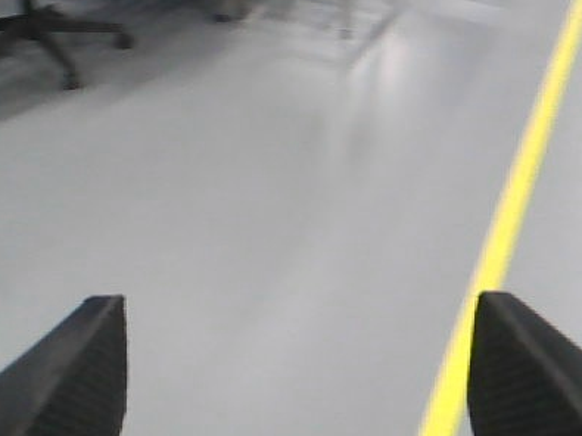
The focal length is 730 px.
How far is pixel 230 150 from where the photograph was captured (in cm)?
212.7

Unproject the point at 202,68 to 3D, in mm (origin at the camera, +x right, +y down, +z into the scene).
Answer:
(-318, -538, 2595)

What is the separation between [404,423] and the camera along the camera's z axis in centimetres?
136.7

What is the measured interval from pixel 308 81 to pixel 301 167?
574mm

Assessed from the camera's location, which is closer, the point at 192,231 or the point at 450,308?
the point at 450,308

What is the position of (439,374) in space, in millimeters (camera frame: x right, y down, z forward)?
(292, 307, 1463)

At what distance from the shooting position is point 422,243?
70.83 inches

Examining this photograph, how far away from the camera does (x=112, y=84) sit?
8.076ft

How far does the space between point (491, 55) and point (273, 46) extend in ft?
2.742

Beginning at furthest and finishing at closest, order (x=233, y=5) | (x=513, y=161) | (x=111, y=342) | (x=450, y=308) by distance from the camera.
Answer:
(x=233, y=5), (x=513, y=161), (x=450, y=308), (x=111, y=342)

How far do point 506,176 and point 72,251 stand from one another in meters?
1.182

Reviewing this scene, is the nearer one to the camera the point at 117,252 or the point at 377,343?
the point at 377,343

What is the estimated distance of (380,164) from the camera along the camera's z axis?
6.861 ft

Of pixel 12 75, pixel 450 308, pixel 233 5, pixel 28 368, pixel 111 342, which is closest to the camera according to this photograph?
pixel 28 368

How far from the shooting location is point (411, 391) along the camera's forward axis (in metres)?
1.427

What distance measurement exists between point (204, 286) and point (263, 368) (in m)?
0.273

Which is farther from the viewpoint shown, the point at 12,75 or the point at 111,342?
the point at 12,75

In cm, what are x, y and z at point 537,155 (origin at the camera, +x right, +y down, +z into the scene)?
(73.2, -18.7, 216.7)

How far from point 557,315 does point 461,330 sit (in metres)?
0.223

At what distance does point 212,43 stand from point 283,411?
1.766 meters

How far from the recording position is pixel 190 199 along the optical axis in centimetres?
192.0

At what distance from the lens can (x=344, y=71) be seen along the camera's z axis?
2.606 metres

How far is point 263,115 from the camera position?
2.309 meters
